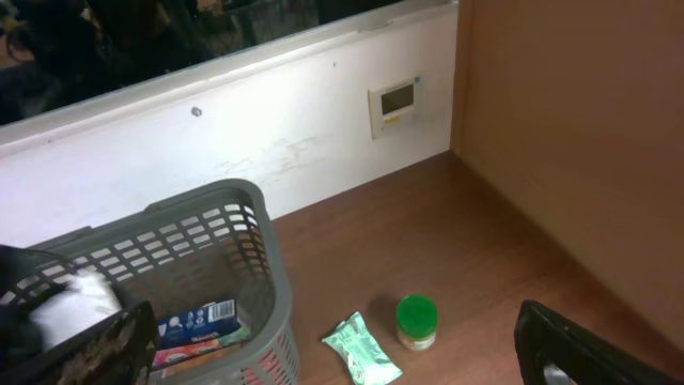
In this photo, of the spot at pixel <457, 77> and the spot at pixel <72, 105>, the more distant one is the spot at pixel <457, 77>.
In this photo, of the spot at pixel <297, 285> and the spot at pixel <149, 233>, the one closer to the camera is the spot at pixel <149, 233>.
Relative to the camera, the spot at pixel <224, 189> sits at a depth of 55cm.
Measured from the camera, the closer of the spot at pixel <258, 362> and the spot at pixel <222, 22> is the spot at pixel <258, 362>.
